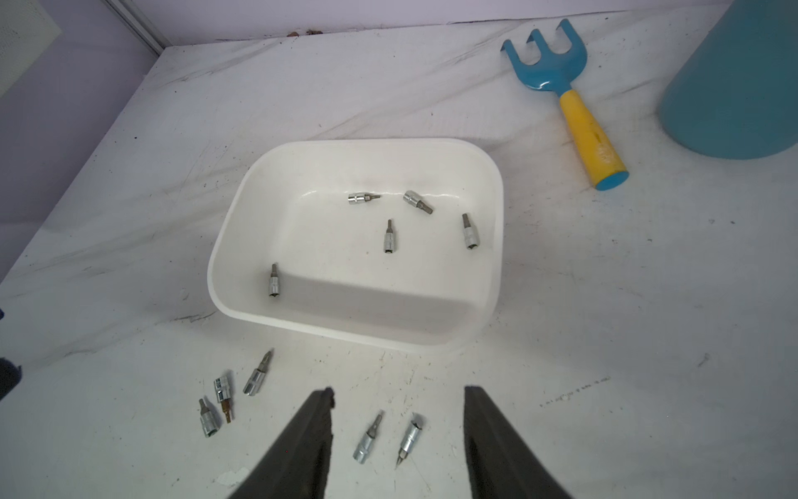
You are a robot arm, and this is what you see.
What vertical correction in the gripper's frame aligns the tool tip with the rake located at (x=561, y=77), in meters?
0.102 m up
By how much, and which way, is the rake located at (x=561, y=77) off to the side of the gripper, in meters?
0.171 m right
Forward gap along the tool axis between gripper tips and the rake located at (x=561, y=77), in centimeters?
27.0 cm
